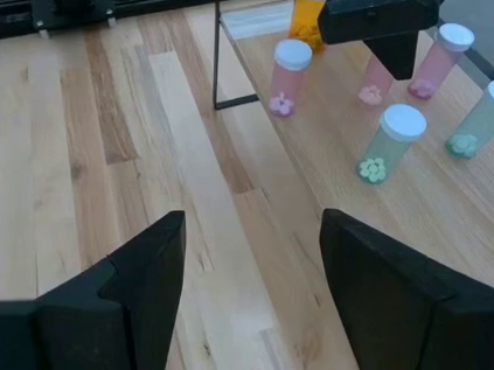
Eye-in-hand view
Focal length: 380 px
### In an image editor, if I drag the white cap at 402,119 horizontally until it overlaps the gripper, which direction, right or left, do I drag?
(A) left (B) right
A

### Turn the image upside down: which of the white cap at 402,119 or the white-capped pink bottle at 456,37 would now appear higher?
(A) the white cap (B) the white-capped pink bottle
A

